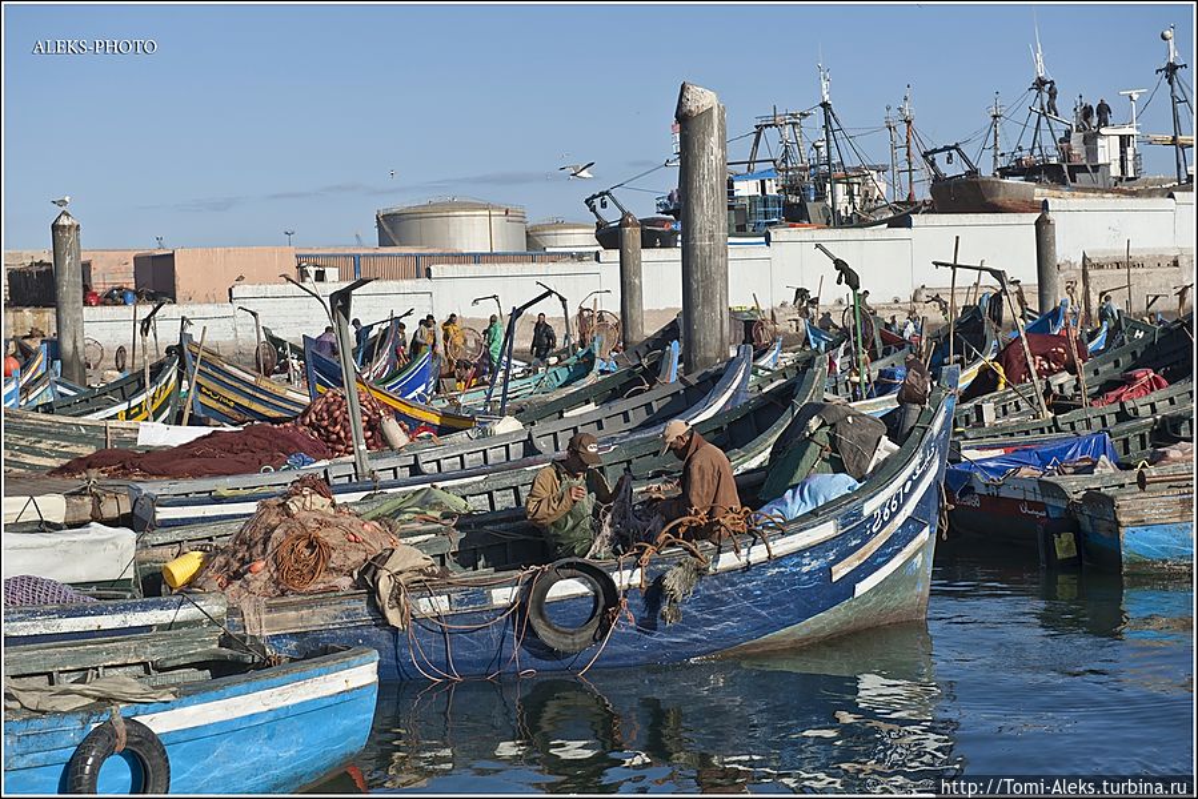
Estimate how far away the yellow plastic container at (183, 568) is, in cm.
1107.4
